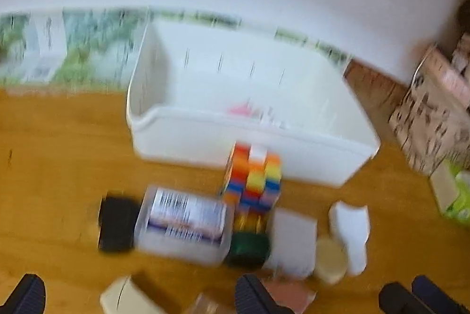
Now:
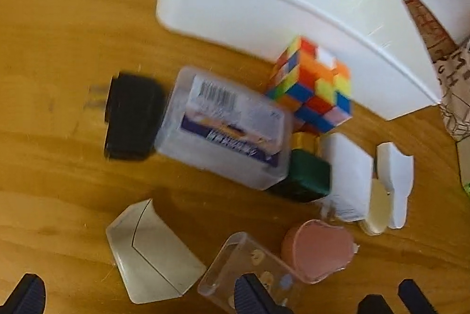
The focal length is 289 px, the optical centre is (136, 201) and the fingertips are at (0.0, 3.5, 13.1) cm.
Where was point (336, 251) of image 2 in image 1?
[290, 302]
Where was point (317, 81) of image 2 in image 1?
[248, 177]
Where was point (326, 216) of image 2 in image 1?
[276, 278]
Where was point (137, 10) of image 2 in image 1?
[121, 144]
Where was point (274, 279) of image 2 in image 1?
out of view
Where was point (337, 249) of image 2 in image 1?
[291, 300]
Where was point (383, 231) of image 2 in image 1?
[341, 279]
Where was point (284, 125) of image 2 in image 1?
[226, 215]
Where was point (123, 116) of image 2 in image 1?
[110, 223]
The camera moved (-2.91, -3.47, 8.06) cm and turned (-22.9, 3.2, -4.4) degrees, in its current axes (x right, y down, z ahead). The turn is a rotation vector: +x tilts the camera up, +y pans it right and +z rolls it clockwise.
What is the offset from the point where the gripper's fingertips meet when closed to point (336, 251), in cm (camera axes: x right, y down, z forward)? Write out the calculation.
In image 1: (290, 302)
Lens distortion: too large to triangulate
Depth by eye ≈ 18.5 cm
Right of the camera ≈ 15.7 cm
Down from the camera ≈ 3.9 cm
Offset = (right, down, depth) - fingertips = (15.7, 3.9, 18.5) - (0.0, 3.5, 13.1) = (15.7, 0.4, 5.4) cm
Is that point where the fingertips would close? no
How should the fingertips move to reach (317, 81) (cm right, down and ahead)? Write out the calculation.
In image 1: (248, 177)
Lens distortion: too large to triangulate
Depth by eye ≈ 16.4 cm
Right of the camera ≈ 13.0 cm
Down from the camera ≈ -8.5 cm
Offset = (right, down, depth) - fingertips = (13.0, -8.5, 16.4) - (0.0, 3.5, 13.1) = (13.0, -12.0, 3.3) cm
Is that point where the fingertips would close? no
